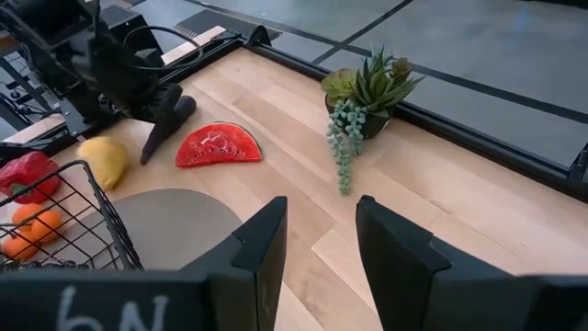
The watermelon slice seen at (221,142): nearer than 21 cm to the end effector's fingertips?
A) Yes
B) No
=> B
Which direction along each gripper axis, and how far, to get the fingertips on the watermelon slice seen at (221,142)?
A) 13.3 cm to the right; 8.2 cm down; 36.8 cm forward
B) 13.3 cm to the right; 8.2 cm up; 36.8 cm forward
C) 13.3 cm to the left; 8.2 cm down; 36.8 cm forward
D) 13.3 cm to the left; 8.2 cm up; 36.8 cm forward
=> C
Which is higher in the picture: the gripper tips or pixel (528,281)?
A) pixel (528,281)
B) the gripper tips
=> B
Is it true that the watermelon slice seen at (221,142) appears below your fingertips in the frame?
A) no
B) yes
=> A
